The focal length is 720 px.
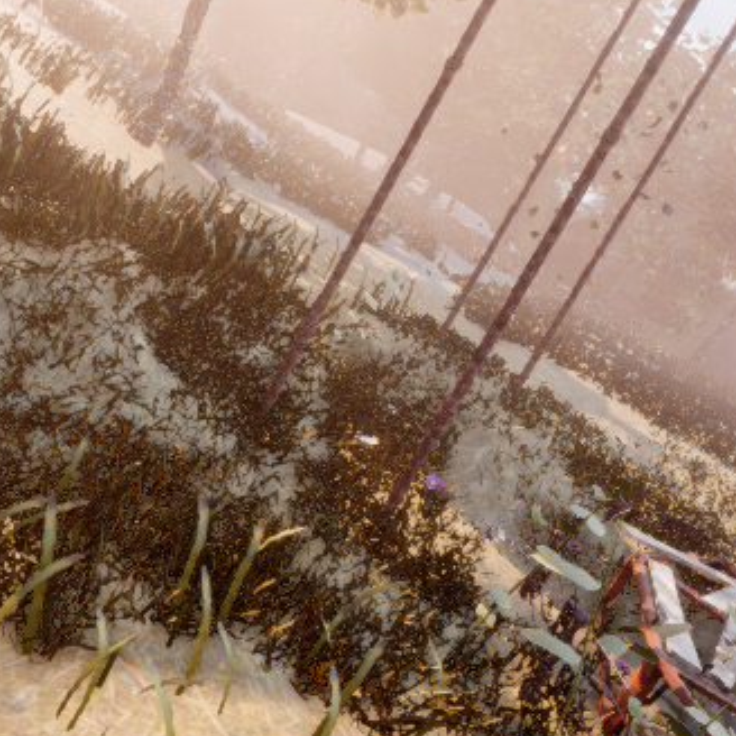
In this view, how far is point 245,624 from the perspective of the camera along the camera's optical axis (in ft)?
21.2

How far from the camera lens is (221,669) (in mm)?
6089

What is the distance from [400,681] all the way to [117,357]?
446 cm

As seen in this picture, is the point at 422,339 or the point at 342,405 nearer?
the point at 342,405

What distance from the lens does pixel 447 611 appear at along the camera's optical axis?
30.0 feet

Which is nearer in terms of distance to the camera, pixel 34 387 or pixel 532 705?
pixel 34 387

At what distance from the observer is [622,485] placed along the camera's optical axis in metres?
6.14

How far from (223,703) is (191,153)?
2163cm

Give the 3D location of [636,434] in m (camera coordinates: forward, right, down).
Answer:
(24.28, 8.03, 1.73)

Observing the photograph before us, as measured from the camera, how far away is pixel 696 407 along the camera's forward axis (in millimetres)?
36296

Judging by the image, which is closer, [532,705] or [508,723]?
[508,723]

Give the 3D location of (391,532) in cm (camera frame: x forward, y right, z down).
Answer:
(987, 22, 200)

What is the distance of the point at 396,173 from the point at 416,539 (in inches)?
187

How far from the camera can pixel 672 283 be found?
69.2 metres

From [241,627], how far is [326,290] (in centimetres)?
446

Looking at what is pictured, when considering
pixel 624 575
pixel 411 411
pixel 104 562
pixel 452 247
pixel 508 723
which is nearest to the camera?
pixel 104 562

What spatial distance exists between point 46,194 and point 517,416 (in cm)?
1025

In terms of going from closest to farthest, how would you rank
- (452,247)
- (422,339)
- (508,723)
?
(508,723)
(422,339)
(452,247)

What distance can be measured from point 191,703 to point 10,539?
1.92m

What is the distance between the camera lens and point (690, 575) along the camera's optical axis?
1324 cm

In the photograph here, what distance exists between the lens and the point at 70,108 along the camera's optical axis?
18.0m

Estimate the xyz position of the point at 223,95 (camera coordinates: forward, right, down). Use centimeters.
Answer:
(4387, -945, -1786)

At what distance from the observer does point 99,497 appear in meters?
7.15
